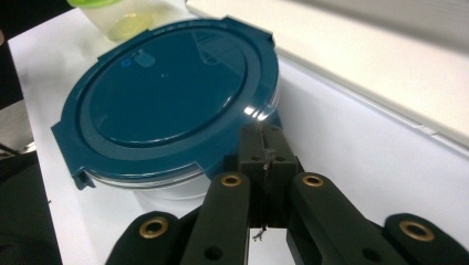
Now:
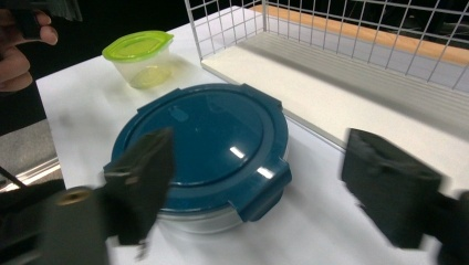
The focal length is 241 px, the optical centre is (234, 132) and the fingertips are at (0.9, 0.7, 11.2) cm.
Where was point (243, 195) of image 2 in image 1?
[215, 154]
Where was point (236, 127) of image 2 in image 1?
[213, 69]
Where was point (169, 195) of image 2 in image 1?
[121, 158]
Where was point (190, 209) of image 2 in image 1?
[146, 173]
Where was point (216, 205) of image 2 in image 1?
[180, 167]
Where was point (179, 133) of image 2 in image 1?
[142, 80]
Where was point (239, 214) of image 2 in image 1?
[209, 178]
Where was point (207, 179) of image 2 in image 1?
[171, 135]
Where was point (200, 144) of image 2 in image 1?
[167, 92]
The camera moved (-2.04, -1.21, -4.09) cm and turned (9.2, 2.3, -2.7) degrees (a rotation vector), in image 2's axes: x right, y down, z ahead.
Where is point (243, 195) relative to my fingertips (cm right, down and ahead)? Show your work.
In image 1: (215, 154)
Lens distortion: small
Corrected for the turn = (215, 154) rotated by (-9.2, -2.3, 2.7) degrees = (203, 193)
Disparity in x = 203 - 243 = -40 px
Pixels from centre = 203 - 234 = -31 px
Depth = (focal length * move right - pixels from centre * move ahead) / disparity = (241 * (-2.04) - (-31) * (-4.09)) / (-40) = (-491.64 - 126.79) / (-40) = -618.43 / (-40) = 15.5 cm
Right of the camera = (x - centre x) * depth / focal length = (243 - 234) * 15.5 / 241 = 0.6 cm
Down from the camera = (y - centre y) * depth / focal length = (195 - 132) * 15.5 / 241 = 4.1 cm
Offset = (right, down, depth) - fingertips = (0.6, 4.1, 15.5) - (0.9, 0.7, 11.2) = (-0.3, 3.4, 4.3) cm
If I closed now, would that point be between the fingertips? no
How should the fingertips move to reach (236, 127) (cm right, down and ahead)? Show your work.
In image 1: (213, 69)
Lens distortion: small
Corrected for the turn = (213, 69) rotated by (-9.2, -2.3, 2.7) degrees = (206, 108)
Disparity in x = 206 - 236 = -30 px
Pixels from centre = 206 - 234 = -28 px
Depth = (focal length * move right - pixels from centre * move ahead) / disparity = (241 * (-2.04) - (-28) * (-4.09)) / (-30) = (-491.64 - 114.52) / (-30) = -606.16 / (-30) = 20.2 cm
Right of the camera = (x - centre x) * depth / focal length = (236 - 234) * 20.2 / 241 = 0.2 cm
Down from the camera = (y - centre y) * depth / focal length = (127 - 132) * 20.2 / 241 = -0.4 cm
Offset = (right, down, depth) - fingertips = (0.2, -0.4, 20.2) - (0.9, 0.7, 11.2) = (-0.7, -1.1, 9.0) cm
If I closed now, would that point be between the fingertips? no
